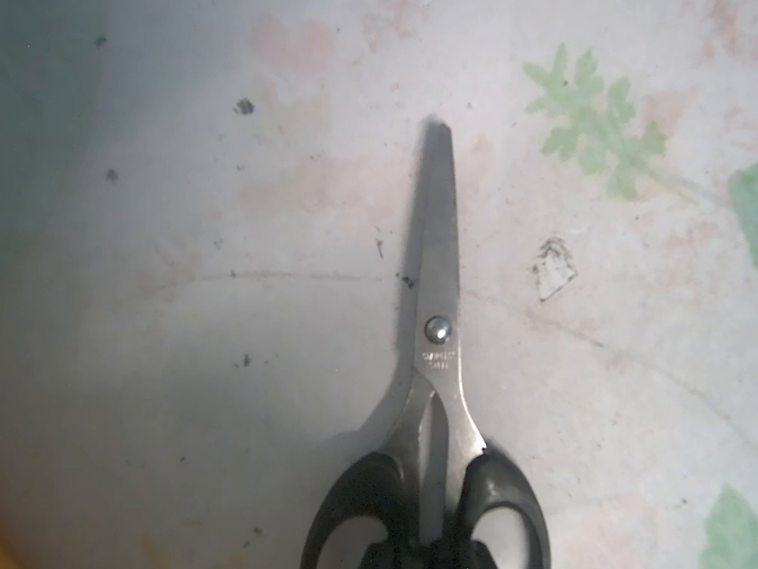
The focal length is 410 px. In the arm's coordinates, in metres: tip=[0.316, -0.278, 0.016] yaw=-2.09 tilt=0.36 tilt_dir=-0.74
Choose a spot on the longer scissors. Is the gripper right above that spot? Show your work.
Longer scissors: at (379, 487)
Spot straight below the gripper: (425, 544)
Error right in the picture ≈ -0.011 m
Error up in the picture ≈ 0.015 m
Picture right, in the arm's axes = (cos(yaw), sin(yaw)) = (cos(-2.09), sin(-2.09)) = (-0.496, -0.868)
Picture up, in the arm's axes = (-sin(yaw), cos(yaw)) = (0.868, -0.496)
Move = error right × picture right + error up × picture up = -0.011 × (-0.496, -0.868) + 0.015 × (0.868, -0.496) = (0.018, 0.002) m
New position = tip + move = (0.316, -0.278) + (0.018, 0.002) = (0.334, -0.276) m
Length of the move = √(0.018² + 0.002²) = 0.018 m
Lined up (within 0.02 m)? 0.018 < 0.02, so yes
